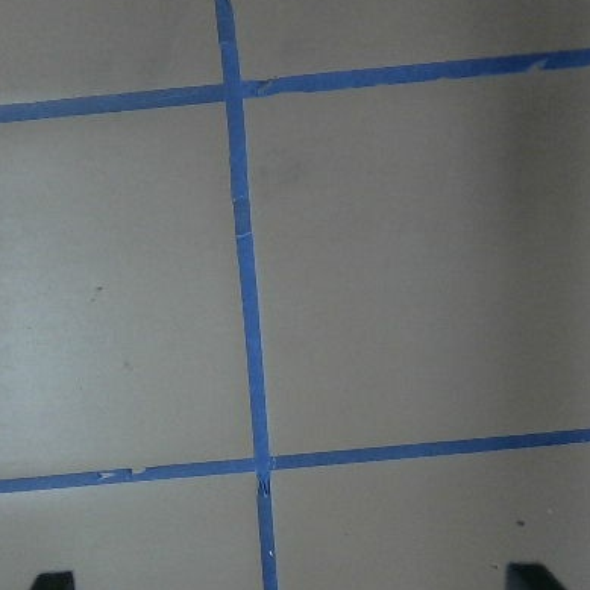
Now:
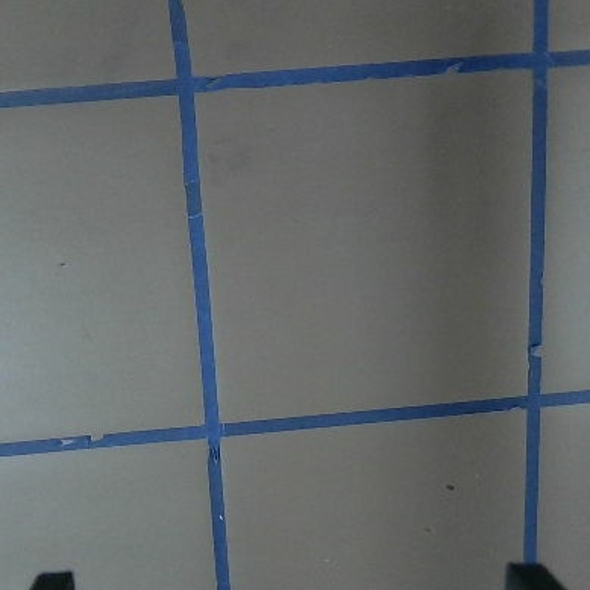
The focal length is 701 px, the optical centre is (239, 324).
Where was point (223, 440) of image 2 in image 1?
[273, 474]
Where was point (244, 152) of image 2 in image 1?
[299, 164]
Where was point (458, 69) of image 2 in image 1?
[544, 65]
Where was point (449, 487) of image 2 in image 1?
[519, 523]
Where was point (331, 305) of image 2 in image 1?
[393, 330]
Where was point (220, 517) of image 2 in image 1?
[270, 553]
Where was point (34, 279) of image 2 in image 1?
[69, 305]
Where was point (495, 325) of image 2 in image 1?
[576, 351]
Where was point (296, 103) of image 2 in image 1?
[357, 108]
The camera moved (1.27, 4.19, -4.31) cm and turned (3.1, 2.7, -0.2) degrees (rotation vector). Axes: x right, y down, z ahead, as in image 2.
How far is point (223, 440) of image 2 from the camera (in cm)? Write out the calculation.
In image 1: (273, 474)
Lens distortion: small
With the camera's turn undone = (273, 474) rotated by (-3.1, -2.7, 0.2) degrees = (240, 514)
Shift in y = 514 - 440 = 74 px
Pixels from centre = 514 - 324 = 190 px
Depth = (focal length × move down - pixels from centre × move ahead) / shift = (701 × 4.19 - 190 × (-4.31)) / 74 = (2937.19 - (-818.9)) / 74 = 3756.09 / 74 = 50.8 cm
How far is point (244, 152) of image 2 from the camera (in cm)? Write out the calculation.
In image 1: (299, 164)
Lens distortion: small
With the camera's turn undone = (299, 164) rotated by (-3.1, -2.7, 0.2) degrees = (266, 204)
Shift in y = 204 - 152 = 52 px
Pixels from centre = 204 - 324 = -120 px
Depth = (focal length × move down - pixels from centre × move ahead) / shift = (701 × 4.19 - (-120) × (-4.31)) / 52 = (2937.19 - 517.2) / 52 = 2419.99 / 52 = 46.5 cm
